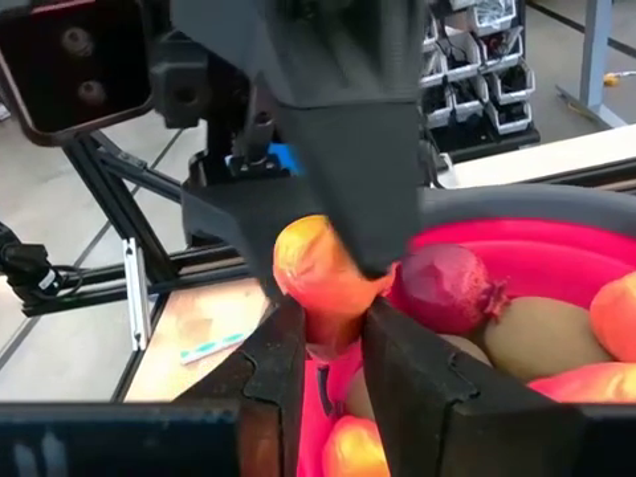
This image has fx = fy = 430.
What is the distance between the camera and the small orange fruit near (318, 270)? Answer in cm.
Maybe 9.3 cm.

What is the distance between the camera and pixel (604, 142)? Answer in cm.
Maybe 62.7 cm.

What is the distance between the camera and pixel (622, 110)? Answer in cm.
Maybe 227.6 cm.

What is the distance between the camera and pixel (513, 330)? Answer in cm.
Maybe 19.5 cm.

